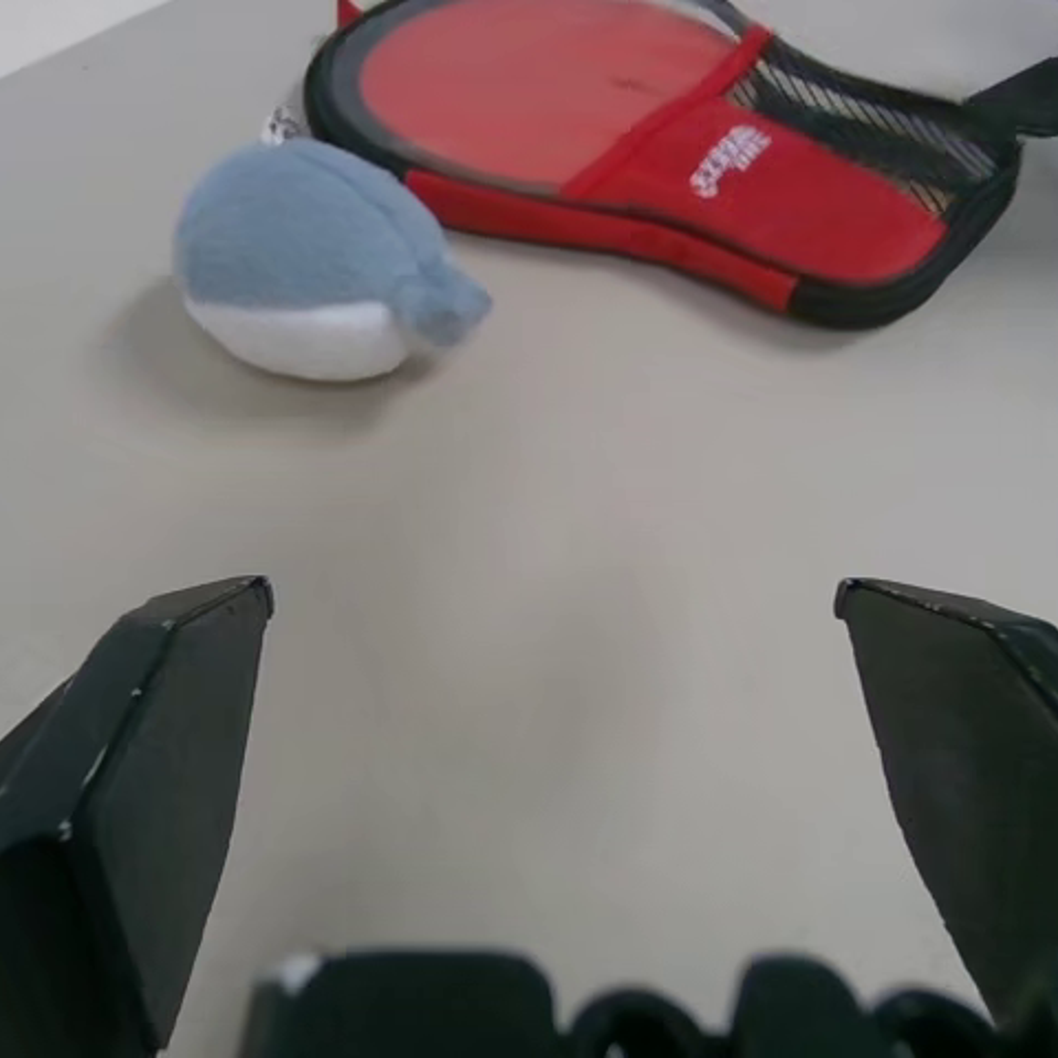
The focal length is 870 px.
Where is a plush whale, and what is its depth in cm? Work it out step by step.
Position in the image: (314, 265)
Edge pixels: (213, 167), (405, 359)
Apparent span = √((405 − 213)² + (359 − 167)²) = 272 px
Physical span ≈ 7.4 cm
Distance from the camera = focal length × physical span / apparent span = 870 × 7.4 / 272 = 23.7 cm
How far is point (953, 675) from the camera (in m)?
0.080
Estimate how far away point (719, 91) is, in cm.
33.9
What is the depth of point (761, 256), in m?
0.273
